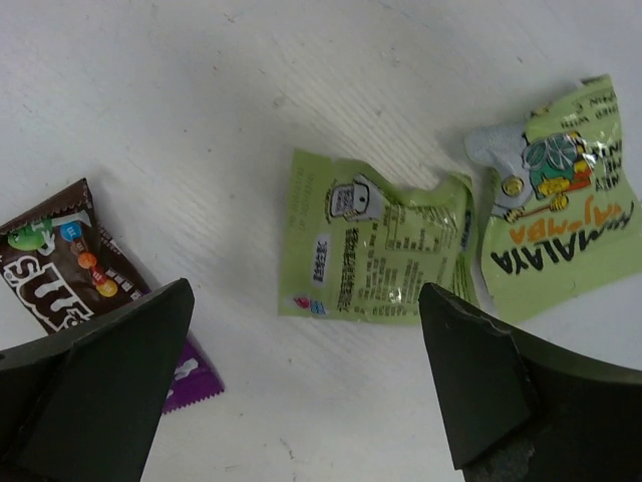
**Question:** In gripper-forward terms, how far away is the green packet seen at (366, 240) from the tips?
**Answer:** 3.4 centimetres

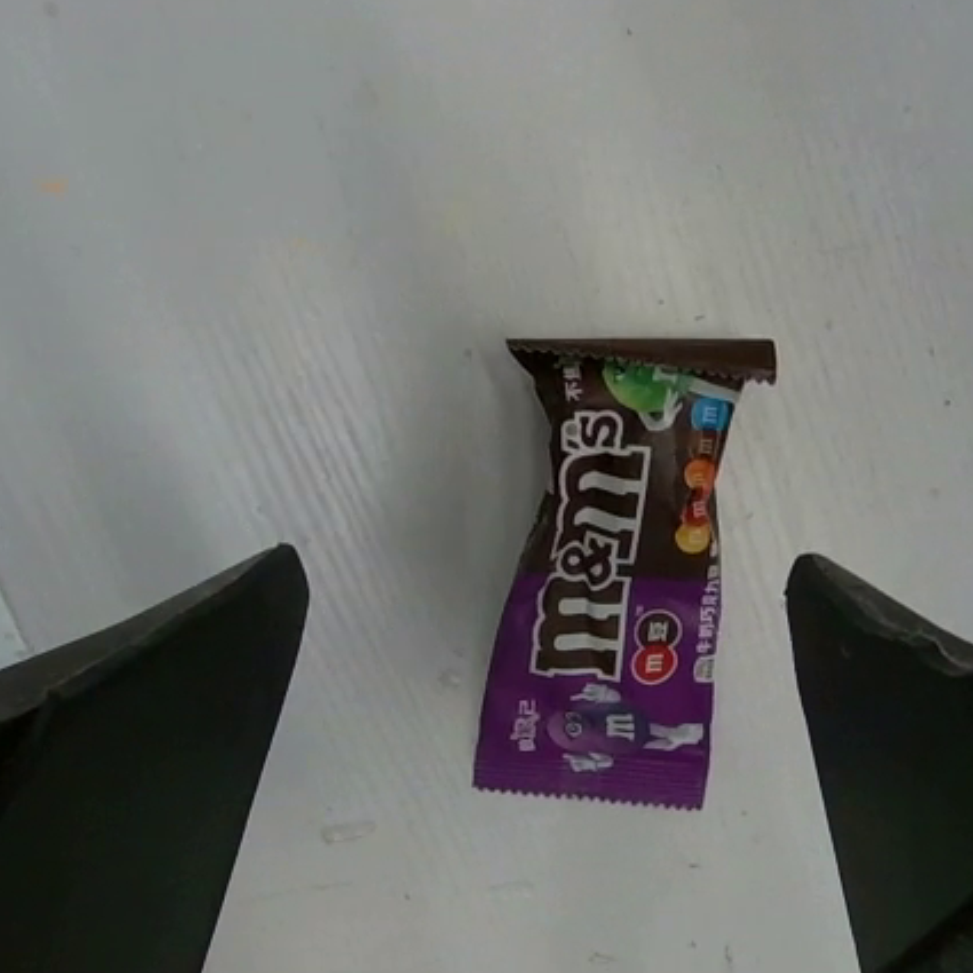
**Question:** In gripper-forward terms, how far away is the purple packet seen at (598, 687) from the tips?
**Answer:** 2.1 centimetres

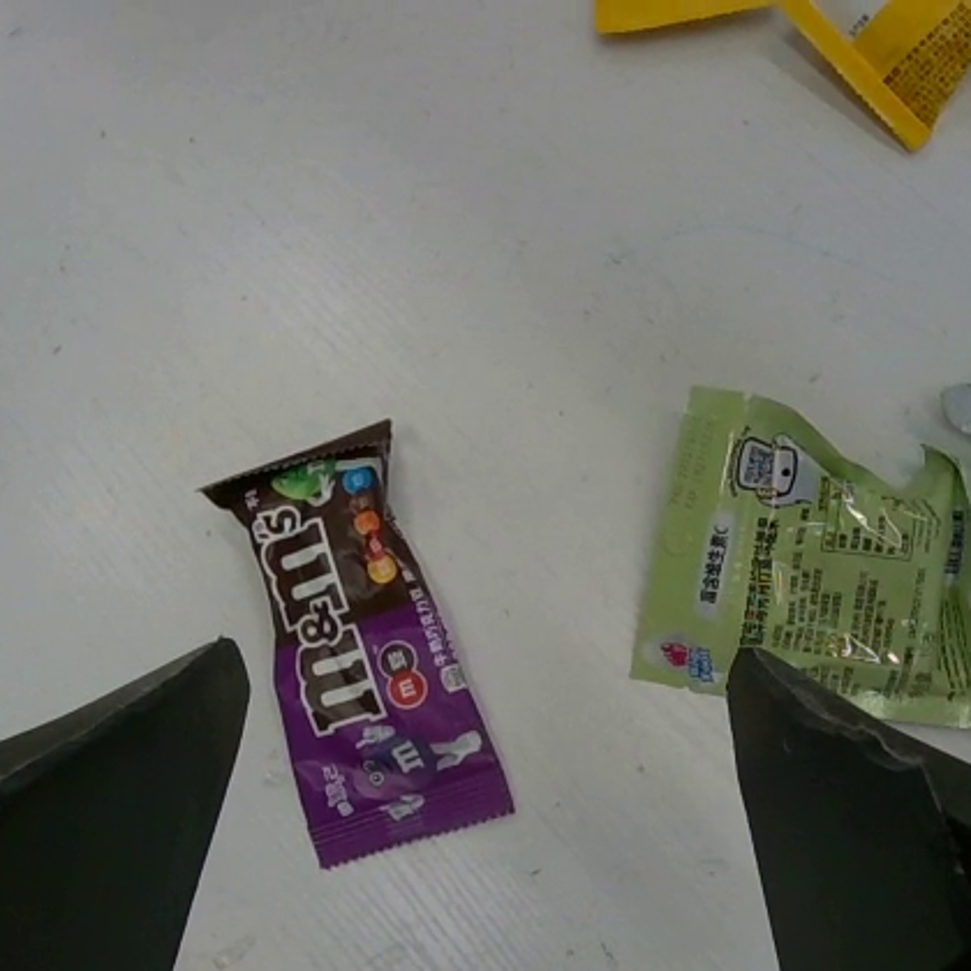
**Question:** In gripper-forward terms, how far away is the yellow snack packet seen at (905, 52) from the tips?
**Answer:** 23.3 centimetres

